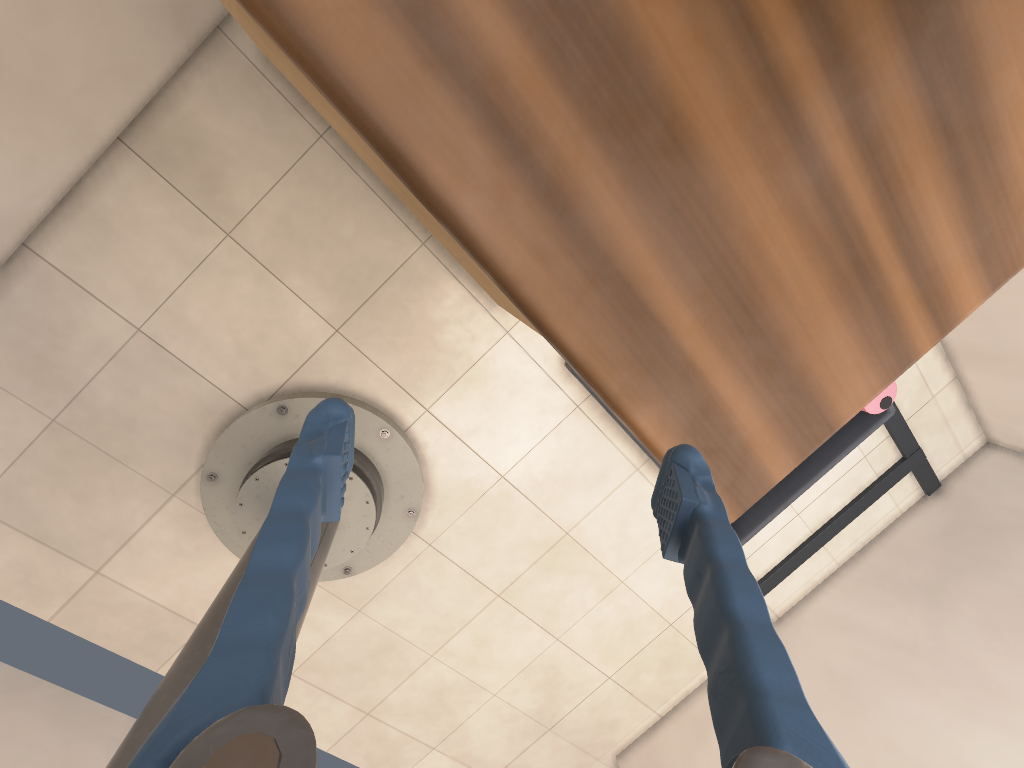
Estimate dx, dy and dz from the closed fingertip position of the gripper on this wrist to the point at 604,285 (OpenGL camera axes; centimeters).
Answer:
(4.4, 7.5, -1.7)

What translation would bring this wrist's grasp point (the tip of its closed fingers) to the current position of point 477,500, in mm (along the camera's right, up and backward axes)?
(-100, -312, -1047)

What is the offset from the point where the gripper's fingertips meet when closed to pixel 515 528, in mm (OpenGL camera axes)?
(12, -412, -1098)

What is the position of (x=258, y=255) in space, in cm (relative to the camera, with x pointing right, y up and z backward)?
(-57.5, 29.1, -94.4)

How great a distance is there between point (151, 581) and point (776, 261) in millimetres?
1542

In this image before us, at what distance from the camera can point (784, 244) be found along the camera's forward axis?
0.661 feet

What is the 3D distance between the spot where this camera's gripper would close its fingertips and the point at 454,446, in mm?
1009

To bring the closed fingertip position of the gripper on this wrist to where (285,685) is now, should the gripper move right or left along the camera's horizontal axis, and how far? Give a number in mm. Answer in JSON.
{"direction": "left", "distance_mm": 43}

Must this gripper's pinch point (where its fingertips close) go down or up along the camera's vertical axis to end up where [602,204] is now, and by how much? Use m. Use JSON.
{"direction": "up", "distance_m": 0.108}

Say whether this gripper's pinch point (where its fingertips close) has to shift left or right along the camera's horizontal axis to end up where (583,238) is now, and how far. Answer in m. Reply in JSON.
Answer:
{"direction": "right", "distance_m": 0.033}

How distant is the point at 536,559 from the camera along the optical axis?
1.319 metres

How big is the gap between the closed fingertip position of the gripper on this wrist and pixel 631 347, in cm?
8.1

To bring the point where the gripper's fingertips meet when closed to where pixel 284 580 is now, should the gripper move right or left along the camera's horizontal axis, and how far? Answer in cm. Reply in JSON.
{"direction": "left", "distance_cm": 4.6}

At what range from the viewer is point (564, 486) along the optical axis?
4.137ft

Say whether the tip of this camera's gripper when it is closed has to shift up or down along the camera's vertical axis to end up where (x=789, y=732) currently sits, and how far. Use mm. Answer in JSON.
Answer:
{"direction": "down", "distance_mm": 30}

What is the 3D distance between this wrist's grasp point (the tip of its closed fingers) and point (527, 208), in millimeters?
104

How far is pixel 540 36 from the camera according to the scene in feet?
0.522

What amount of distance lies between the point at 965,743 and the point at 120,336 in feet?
7.720

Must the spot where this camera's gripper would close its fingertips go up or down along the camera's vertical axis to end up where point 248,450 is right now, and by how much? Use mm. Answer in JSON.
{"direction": "down", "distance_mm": 133}
